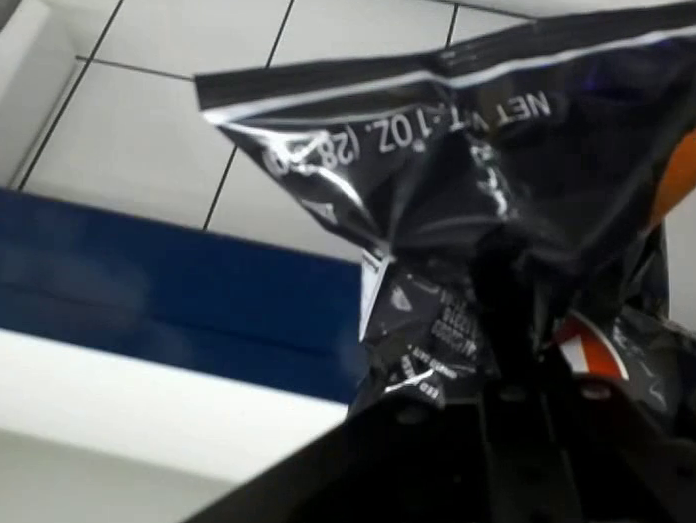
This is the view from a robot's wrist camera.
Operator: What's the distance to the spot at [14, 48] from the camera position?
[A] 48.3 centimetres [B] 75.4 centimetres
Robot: B
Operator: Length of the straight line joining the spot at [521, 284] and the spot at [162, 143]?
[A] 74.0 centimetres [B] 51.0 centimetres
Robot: A
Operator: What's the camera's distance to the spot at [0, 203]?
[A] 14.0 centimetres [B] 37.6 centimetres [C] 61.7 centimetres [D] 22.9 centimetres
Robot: B
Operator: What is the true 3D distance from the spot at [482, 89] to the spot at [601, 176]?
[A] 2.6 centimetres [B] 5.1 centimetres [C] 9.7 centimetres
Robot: A
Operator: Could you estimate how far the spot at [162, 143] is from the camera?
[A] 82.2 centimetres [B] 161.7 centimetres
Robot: A
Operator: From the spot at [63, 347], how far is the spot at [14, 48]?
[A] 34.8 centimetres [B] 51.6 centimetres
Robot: B
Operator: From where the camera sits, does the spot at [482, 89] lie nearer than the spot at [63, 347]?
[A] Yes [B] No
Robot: A
